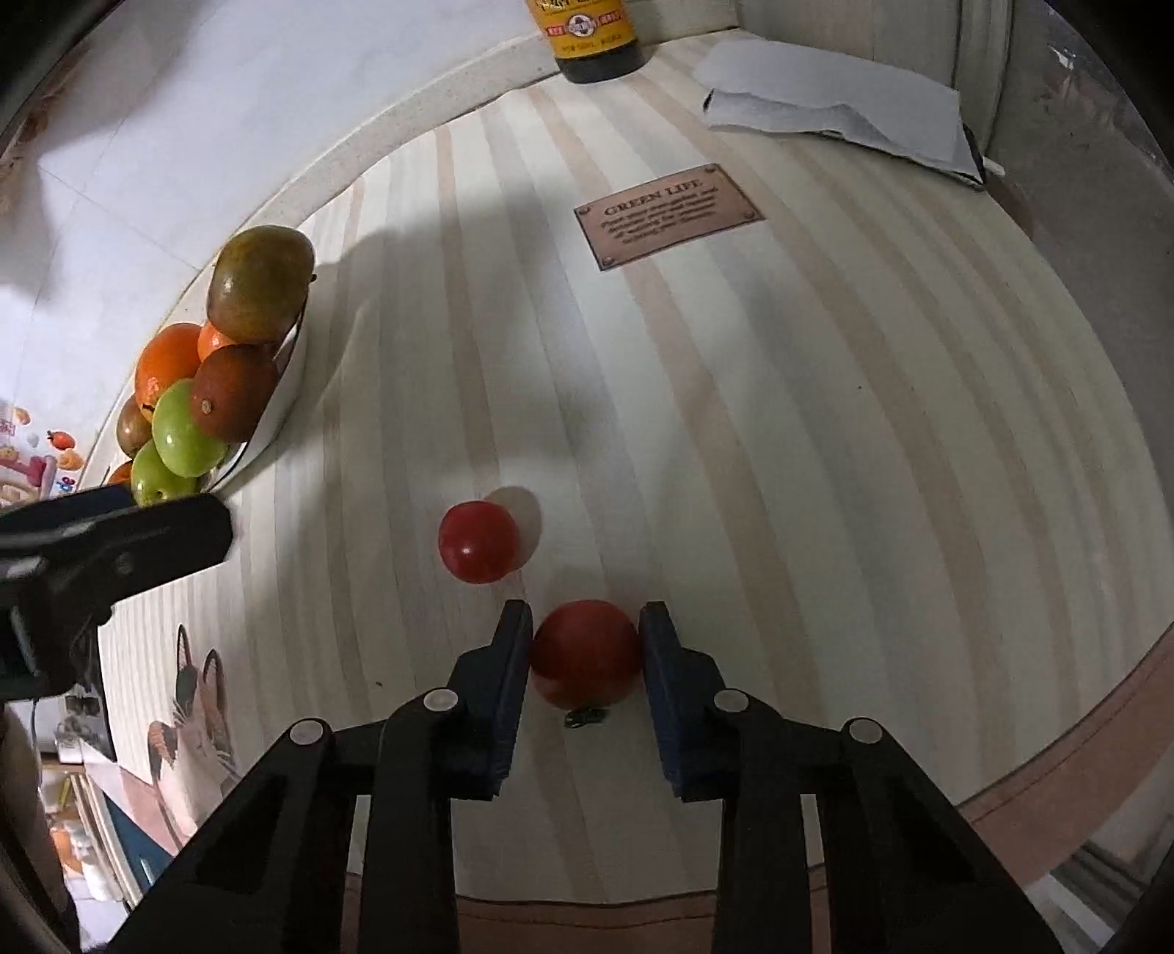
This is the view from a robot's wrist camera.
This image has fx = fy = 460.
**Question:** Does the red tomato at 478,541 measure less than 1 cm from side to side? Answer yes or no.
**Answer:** no

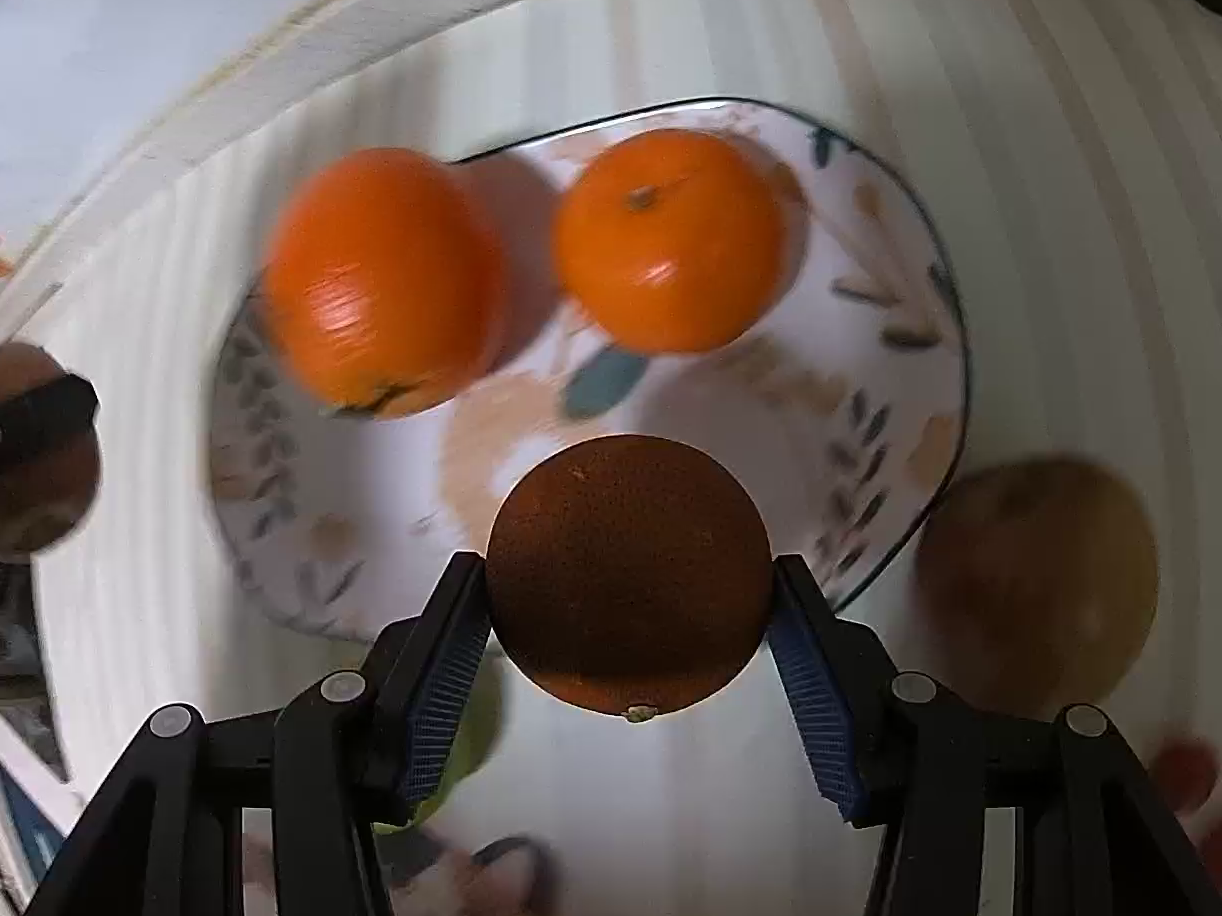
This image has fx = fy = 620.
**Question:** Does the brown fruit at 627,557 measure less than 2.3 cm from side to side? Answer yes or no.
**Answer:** no

